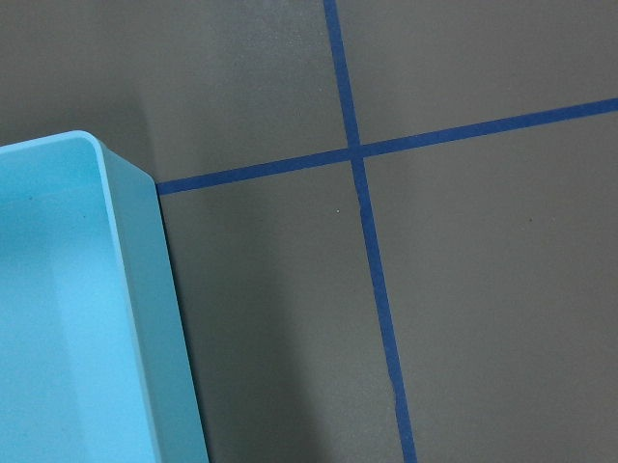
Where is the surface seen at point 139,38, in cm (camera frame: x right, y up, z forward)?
(-14.1, 15.9, 36.9)

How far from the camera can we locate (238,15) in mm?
366

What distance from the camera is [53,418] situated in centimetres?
36.8

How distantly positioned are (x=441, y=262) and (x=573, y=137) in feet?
0.476

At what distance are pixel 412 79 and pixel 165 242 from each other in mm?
240

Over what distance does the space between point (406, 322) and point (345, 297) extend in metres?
0.053

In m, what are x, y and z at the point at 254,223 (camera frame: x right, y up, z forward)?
(-0.045, 0.005, 0.365)

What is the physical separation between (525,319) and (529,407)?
0.071 meters

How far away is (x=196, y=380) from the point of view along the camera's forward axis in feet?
1.198

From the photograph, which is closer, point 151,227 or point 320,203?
point 151,227

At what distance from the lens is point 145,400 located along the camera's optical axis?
0.261 meters

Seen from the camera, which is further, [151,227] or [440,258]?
[440,258]

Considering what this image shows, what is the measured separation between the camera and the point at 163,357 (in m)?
0.303

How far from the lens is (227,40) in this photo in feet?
1.201

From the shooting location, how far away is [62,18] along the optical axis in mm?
371

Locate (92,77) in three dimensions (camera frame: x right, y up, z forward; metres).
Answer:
(-0.181, 0.127, 0.370)

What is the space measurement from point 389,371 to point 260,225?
159mm

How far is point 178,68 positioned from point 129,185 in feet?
0.403

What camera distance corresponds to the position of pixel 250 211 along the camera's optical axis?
14.36 inches

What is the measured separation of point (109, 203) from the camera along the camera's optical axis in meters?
0.263

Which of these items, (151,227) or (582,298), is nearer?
(151,227)
